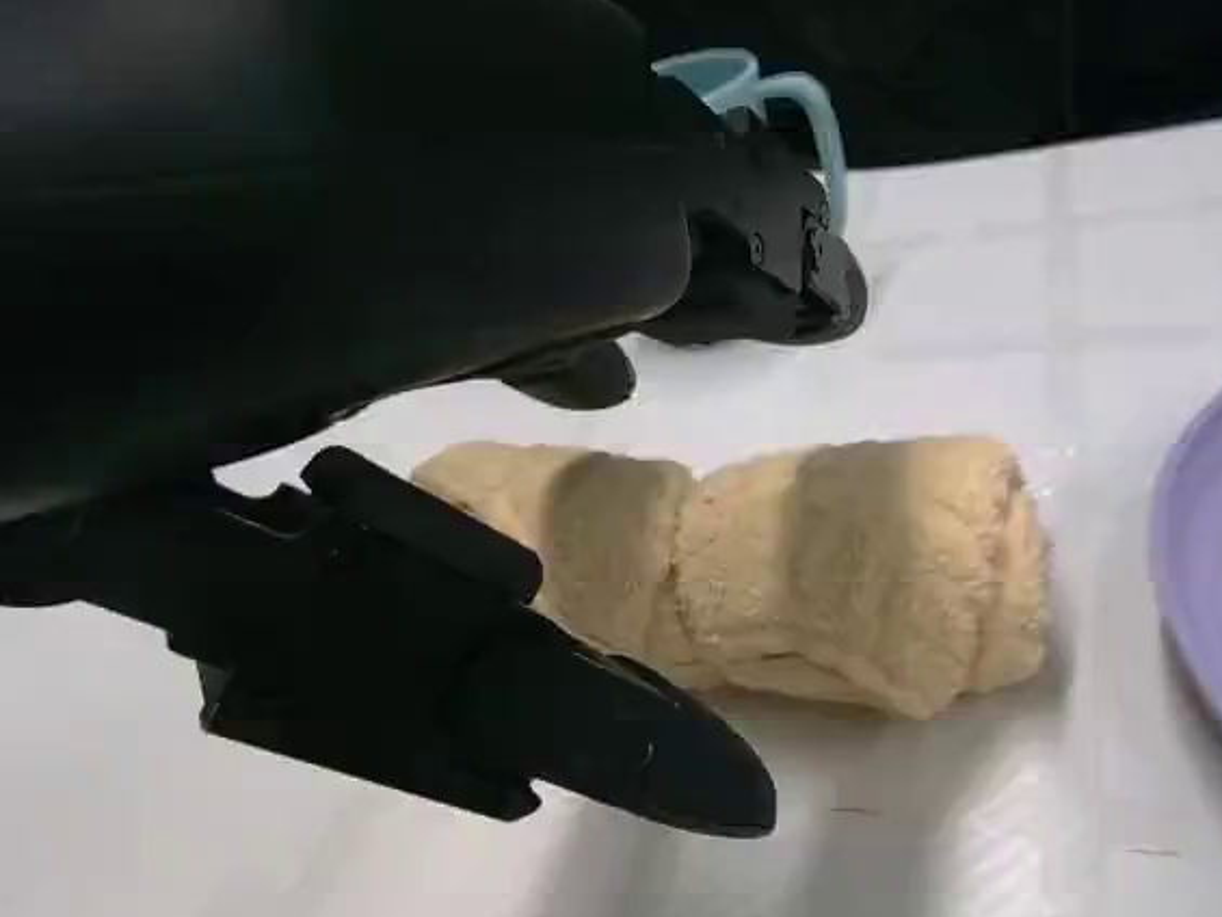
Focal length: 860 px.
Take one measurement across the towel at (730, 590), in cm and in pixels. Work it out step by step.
Actual size ≈ 5.4 cm
Edge pixels: (729, 464), (732, 691)
Apparent size = √((732 - 729)² + (691 - 464)²) = 227 px
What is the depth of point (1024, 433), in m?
0.27
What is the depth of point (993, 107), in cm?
67.9
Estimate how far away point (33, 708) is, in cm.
31.4
